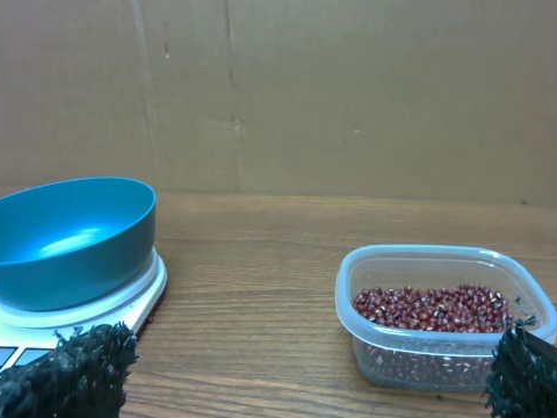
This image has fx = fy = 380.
Is the horizontal gap from the blue bowl near <55, 243> to the right edge bigger than half the image width? yes
Sorting the image centre and the white scale near <2, 337> by x descending, which comes first, the object or the centre? the centre
